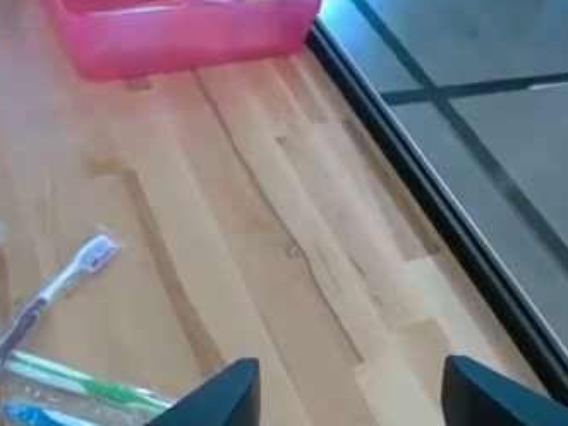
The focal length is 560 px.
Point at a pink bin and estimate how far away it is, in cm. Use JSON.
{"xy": [155, 40], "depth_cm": 50.1}
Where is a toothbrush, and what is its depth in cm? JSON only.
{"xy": [98, 249], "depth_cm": 39.8}
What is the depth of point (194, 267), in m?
0.416
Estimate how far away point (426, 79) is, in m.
2.155
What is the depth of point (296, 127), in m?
0.528
